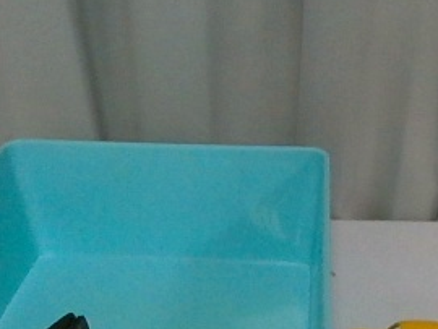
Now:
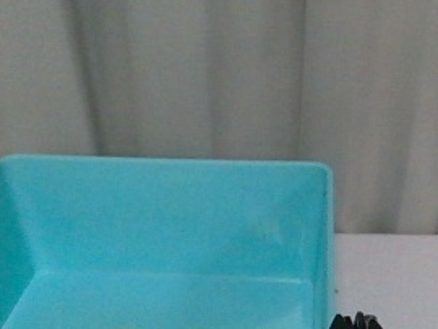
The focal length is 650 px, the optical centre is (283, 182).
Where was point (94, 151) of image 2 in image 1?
[97, 137]
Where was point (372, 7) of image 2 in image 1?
out of view
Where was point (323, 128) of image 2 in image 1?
[320, 116]
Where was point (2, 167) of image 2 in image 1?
[6, 152]
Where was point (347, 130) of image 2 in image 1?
[344, 118]
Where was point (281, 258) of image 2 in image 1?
[278, 242]
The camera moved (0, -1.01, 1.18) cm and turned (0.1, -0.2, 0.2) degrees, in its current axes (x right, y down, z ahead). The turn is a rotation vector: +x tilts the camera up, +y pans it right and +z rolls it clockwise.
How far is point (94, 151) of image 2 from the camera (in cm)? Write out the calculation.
Match in image 1: (97, 137)
Lens distortion: small
With the camera's turn undone = (97, 137) rotated by (-0.1, 0.2, -0.2) degrees = (99, 139)
Disparity in y = 139 - 151 = -12 px
Pixels from centre = 139 - 182 = -43 px
Depth = (focal length * move down - pixels from centre * move ahead) / disparity = (650 * (-1.01) - (-43) * 1.18) / (-12) = (-656.5 - (-50.74)) / (-12) = -605.76 / (-12) = 50.5 cm
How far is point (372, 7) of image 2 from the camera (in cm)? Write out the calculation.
Match in image 1: out of view, so can't triangulate
Depth: about 44.0 cm
